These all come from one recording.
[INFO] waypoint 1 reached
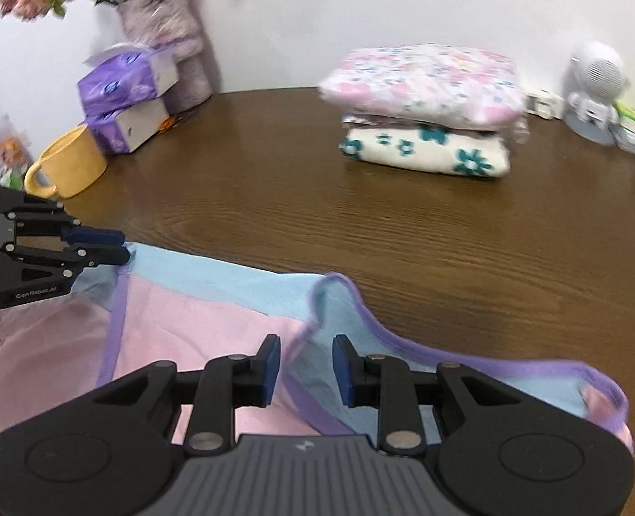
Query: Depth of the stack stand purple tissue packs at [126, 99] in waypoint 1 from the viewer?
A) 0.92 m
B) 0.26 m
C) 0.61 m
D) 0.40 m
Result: D
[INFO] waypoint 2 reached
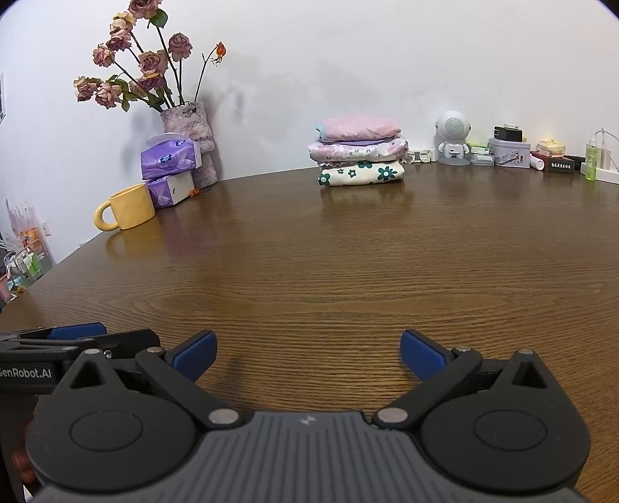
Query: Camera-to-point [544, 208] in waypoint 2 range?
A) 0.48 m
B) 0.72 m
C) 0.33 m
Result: C
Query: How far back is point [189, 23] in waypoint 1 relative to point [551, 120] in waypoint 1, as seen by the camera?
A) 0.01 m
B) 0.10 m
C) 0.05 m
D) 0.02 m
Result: B
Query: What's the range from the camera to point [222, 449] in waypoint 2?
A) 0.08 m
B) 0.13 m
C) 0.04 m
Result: C
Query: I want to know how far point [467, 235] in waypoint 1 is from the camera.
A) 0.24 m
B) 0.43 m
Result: A
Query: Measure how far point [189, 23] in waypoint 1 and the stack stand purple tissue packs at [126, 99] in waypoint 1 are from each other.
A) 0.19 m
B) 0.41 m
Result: A
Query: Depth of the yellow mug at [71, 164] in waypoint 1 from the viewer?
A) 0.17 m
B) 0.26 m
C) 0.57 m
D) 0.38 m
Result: D
